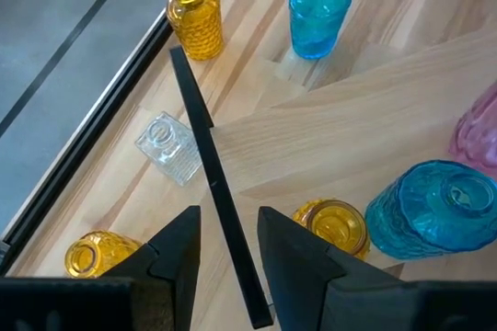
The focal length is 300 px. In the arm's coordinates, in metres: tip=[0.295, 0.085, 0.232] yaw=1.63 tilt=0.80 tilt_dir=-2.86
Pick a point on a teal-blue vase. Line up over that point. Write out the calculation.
Teal-blue vase: pixel (432, 215)
Going straight down, the gripper lands at: (249, 247)
Error right in the image ≈ 0.115 m
Error up in the image ≈ 0.022 m
Image right, in the arm's axes = (cos(yaw), sin(yaw)) = (cos(1.63), sin(1.63)) = (-0.059, 0.998)
Image up, in the arm's axes = (-sin(yaw), cos(yaw)) = (-0.998, -0.059)
Move = error right × image right + error up × image up = 0.115 × (-0.059, 0.998) + 0.022 × (-0.998, -0.059) = (-0.029, 0.113) m
Target = tip + move = (0.295, 0.085) + (-0.029, 0.113) = (0.266, 0.198) m
Distance to move = √((-0.029)² + 0.113²) = 0.117 m
Lined up to begin with (within 0.02 m)? 0.117 ≥ 0.02, so no
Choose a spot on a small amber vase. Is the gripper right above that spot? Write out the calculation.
Small amber vase: pixel (103, 248)
Going straight down, the gripper lands at: (249, 247)
Error right in the image ≈ -0.147 m
Error up in the image ≈ 0.019 m
Image right, in the arm's axes = (cos(yaw), sin(yaw)) = (cos(1.63), sin(1.63)) = (-0.059, 0.998)
Image up, in the arm's axes = (-sin(yaw), cos(yaw)) = (-0.998, -0.059)
Move = error right × image right + error up × image up = -0.147 × (-0.059, 0.998) + 0.019 × (-0.998, -0.059) = (-0.010, -0.148) m
Target = tip + move = (0.295, 0.085) + (-0.010, -0.148) = (0.285, -0.063) m
Distance to move = √((-0.010)² + (-0.148)²) = 0.148 m
Lined up (within 0.02 m)? 0.148 ≥ 0.02, so no
